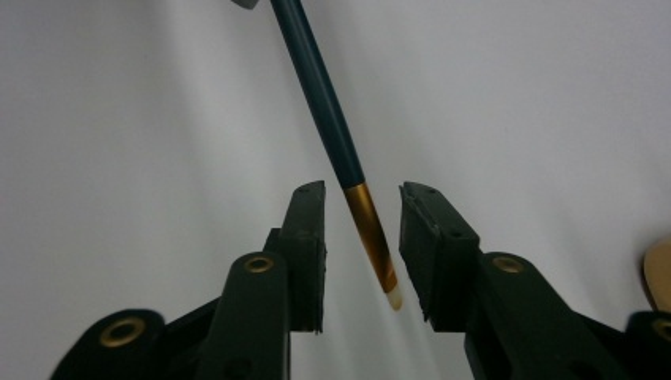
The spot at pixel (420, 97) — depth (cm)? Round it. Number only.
19

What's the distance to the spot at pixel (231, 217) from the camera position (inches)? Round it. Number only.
6

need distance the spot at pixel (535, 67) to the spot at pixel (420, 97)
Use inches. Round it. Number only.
3

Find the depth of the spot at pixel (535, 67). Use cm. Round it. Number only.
21

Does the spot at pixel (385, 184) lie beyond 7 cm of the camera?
Yes

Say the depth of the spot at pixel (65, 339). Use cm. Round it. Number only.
13

